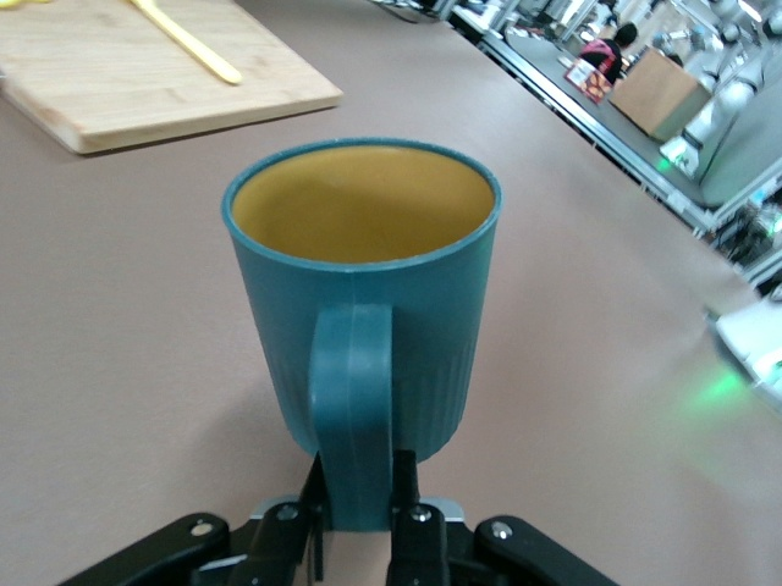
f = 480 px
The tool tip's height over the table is 7.6 cm.
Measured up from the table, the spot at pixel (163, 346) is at 0.0 cm.
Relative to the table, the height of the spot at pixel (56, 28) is 1.6 cm.
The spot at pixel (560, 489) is 0.0 cm above the table.
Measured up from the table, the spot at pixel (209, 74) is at 1.7 cm.
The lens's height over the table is 21.5 cm.
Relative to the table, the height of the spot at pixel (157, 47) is 1.7 cm.
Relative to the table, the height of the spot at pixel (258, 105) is 1.6 cm.
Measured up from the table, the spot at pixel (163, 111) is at 1.5 cm.
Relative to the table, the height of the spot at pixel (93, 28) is 1.6 cm.
